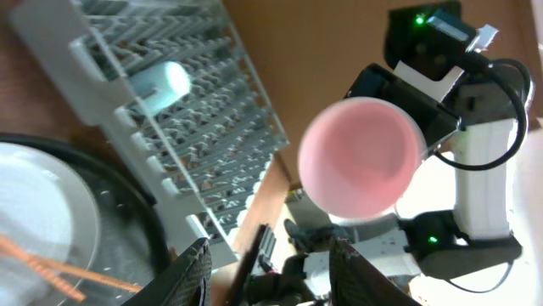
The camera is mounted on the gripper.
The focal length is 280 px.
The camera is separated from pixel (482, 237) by 38 centimetres.
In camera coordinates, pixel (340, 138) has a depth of 21 centimetres.
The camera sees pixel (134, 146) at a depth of 40 centimetres.
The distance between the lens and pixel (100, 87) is 37 centimetres.
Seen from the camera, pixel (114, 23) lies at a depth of 48 centimetres.
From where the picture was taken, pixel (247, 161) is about 74 centimetres away.
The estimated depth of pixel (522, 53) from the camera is 69 centimetres.
